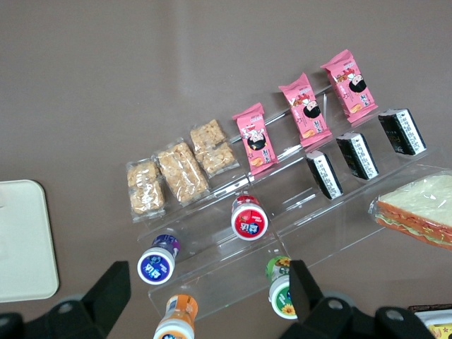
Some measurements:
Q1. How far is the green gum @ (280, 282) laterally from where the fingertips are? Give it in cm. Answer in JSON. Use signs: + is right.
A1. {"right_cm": 7.8}

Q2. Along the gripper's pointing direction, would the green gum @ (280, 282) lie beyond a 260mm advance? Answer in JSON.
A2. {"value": false}

